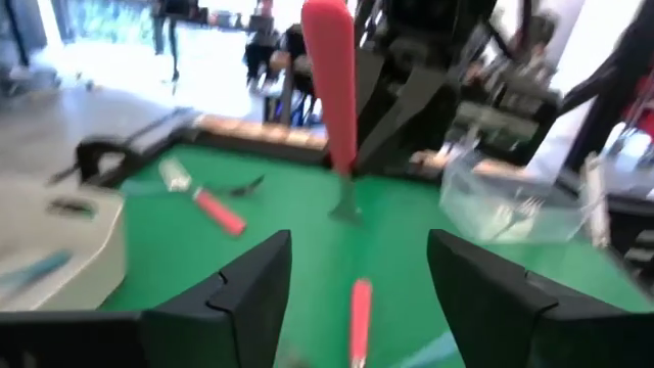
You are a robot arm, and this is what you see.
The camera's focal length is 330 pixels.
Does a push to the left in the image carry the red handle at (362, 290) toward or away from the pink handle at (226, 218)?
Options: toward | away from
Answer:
toward
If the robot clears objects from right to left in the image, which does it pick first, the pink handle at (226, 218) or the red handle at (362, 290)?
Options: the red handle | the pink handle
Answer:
the red handle
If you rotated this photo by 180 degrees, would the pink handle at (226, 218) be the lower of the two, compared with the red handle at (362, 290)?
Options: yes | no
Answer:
yes
